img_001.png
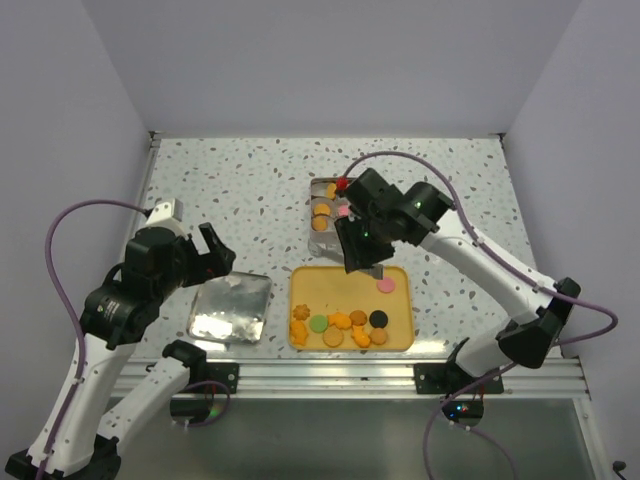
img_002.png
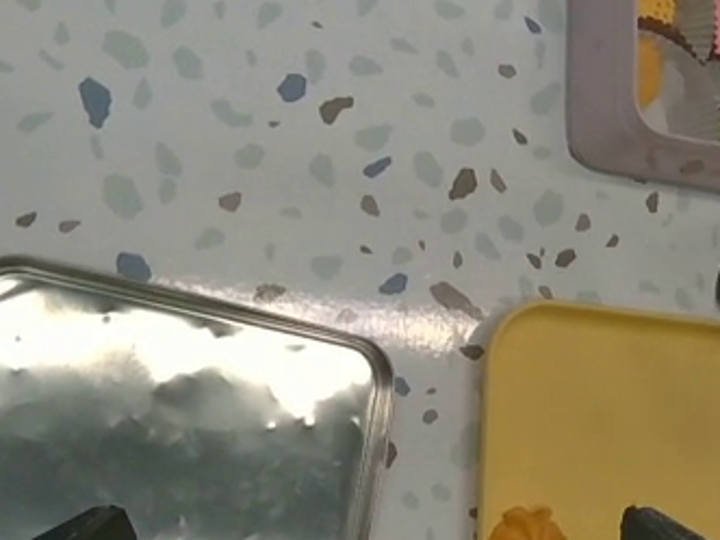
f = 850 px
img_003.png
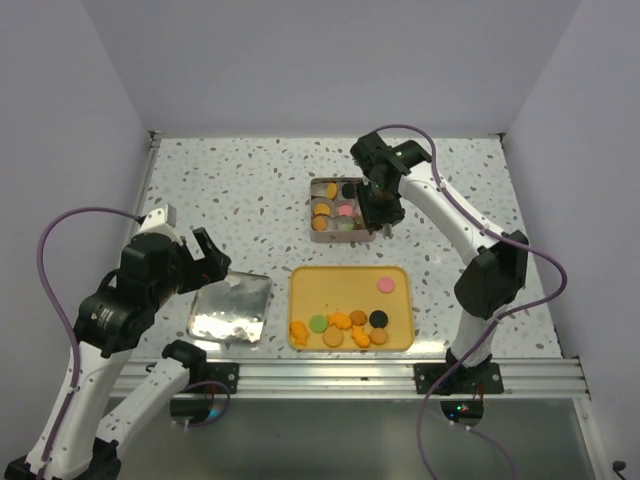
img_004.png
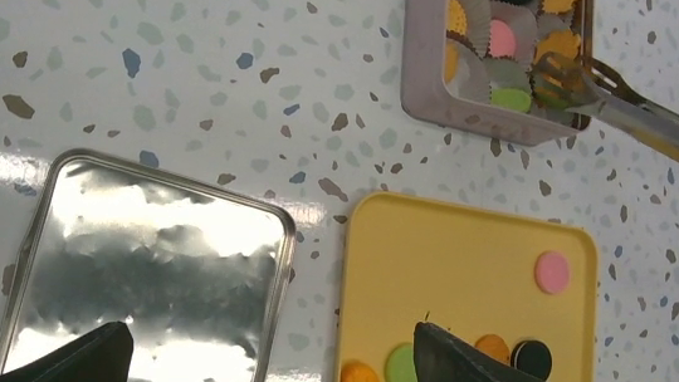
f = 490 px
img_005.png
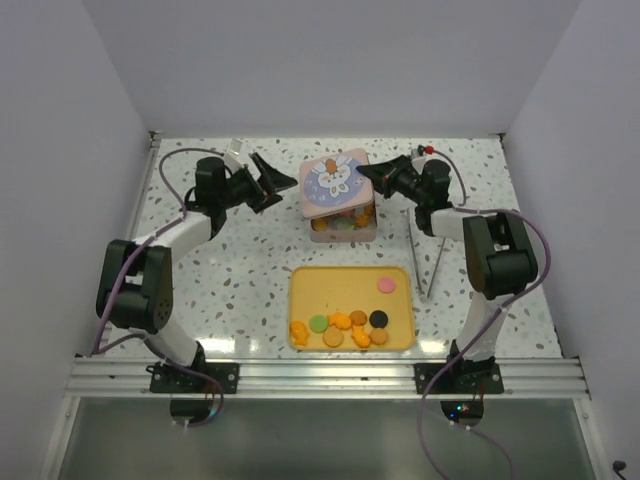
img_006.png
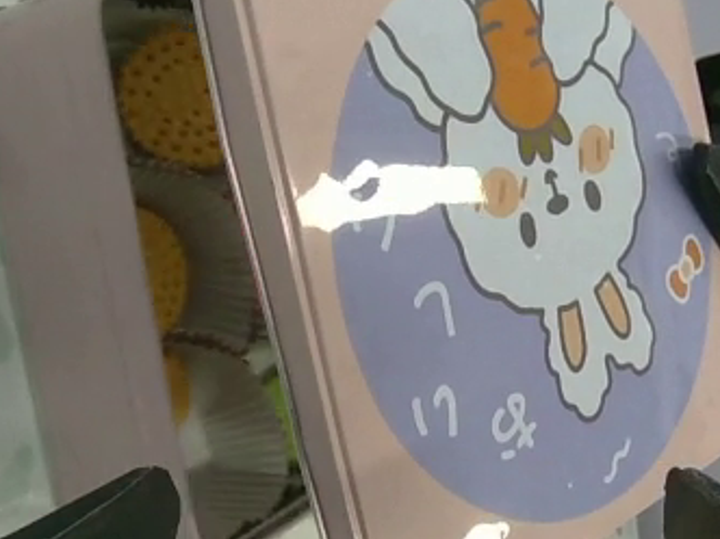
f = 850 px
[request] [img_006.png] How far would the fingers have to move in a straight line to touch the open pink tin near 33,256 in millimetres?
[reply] Around 164 mm, I'd say.
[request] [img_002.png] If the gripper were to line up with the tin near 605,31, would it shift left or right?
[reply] That's right.
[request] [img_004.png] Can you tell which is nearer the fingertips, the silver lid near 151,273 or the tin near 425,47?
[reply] Closer one's the silver lid.
